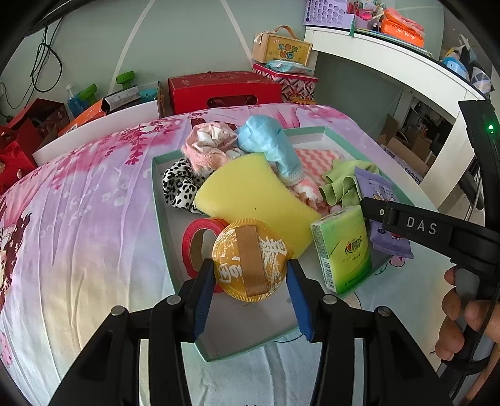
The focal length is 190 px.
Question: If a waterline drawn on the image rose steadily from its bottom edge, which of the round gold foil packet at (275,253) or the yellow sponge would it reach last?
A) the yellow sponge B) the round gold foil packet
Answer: A

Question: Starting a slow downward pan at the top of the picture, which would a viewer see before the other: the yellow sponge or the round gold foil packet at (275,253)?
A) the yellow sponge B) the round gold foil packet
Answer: A

